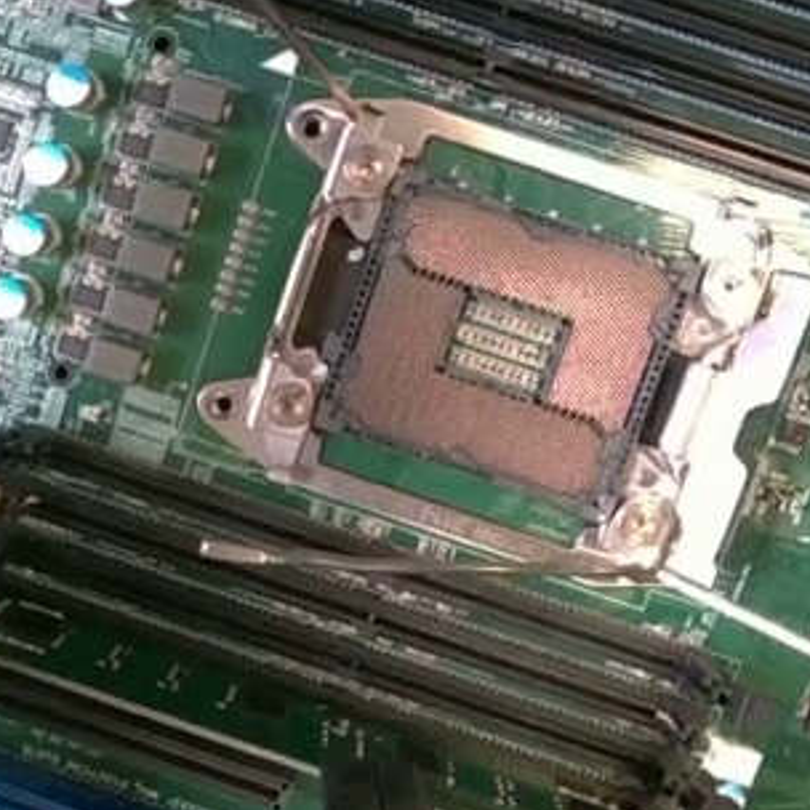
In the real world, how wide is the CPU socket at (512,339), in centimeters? 8.6 cm
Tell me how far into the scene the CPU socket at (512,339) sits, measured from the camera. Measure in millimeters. 200 mm
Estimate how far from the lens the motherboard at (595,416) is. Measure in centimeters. 19.9 cm
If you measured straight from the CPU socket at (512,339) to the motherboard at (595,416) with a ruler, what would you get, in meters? 0.021 m
